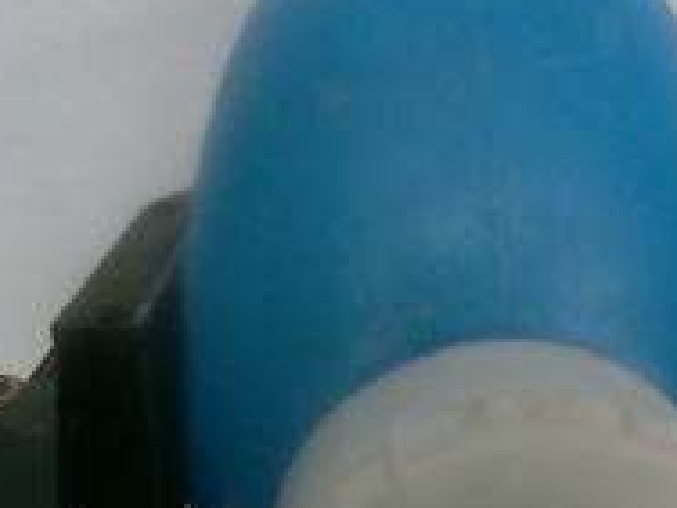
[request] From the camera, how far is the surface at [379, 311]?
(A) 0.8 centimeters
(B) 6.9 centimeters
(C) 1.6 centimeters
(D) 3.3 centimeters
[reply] B
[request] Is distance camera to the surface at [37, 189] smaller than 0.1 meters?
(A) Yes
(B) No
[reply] B
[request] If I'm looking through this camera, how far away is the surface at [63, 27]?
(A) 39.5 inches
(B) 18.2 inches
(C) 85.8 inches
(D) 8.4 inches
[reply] D
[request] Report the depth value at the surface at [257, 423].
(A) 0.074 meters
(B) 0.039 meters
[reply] A
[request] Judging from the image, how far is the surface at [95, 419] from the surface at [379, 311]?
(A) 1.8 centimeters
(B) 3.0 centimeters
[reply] B
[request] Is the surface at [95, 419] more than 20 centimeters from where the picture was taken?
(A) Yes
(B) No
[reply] B
